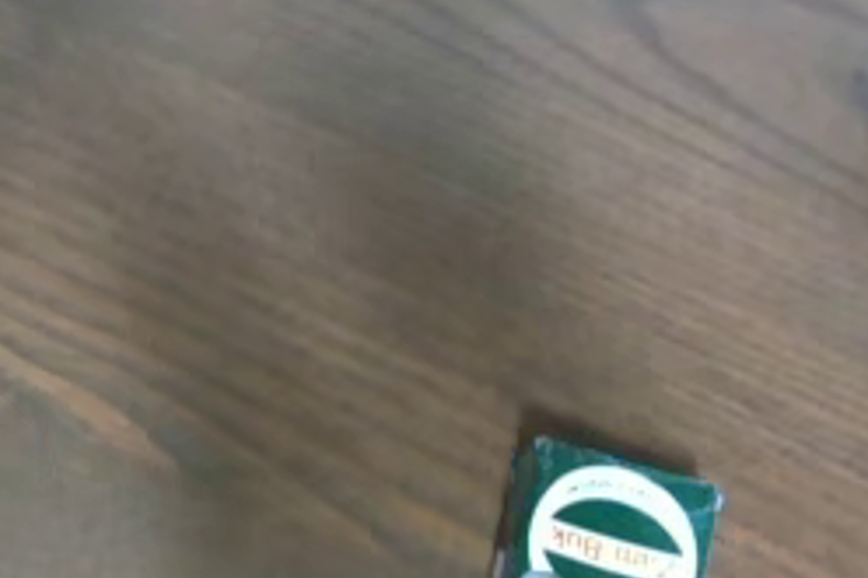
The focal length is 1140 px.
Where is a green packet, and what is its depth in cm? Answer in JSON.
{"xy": [603, 527], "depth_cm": 35.8}
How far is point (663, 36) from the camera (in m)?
0.450
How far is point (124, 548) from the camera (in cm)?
36.8
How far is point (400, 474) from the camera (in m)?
0.385
